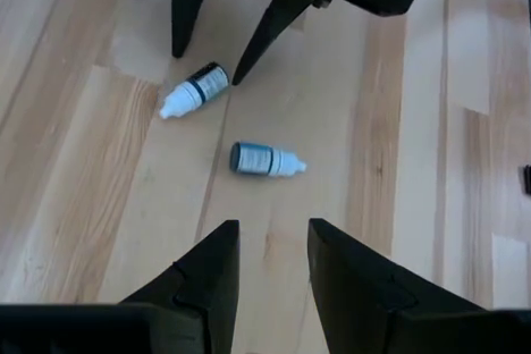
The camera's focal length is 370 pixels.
Which way should the end effector shift to line up with the small bottle located at x=207, y=83, left or right?

left

What's the forward offset of the white cap located at x=184, y=101 from the fingertips along the tool axis?

5.2in

In the wrist-mounted camera's frame, is an up or a down shift needed to point at the white cap located at x=184, y=101?

up

sideways move needed to align with the white cap located at x=184, y=101?

1.9in to the left

If the end effector travels 9.9in straight along where it's pointed, does it stop short of the small bottle located at x=207, y=83?

no

